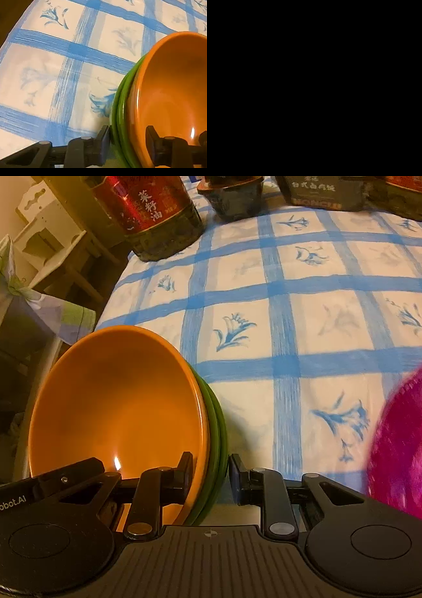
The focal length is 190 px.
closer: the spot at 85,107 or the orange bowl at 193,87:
The orange bowl at 193,87
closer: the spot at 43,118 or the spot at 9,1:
The spot at 43,118
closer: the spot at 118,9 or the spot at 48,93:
The spot at 48,93
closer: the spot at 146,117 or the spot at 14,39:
The spot at 146,117
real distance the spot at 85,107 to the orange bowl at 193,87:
132 mm
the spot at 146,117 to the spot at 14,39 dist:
210 mm
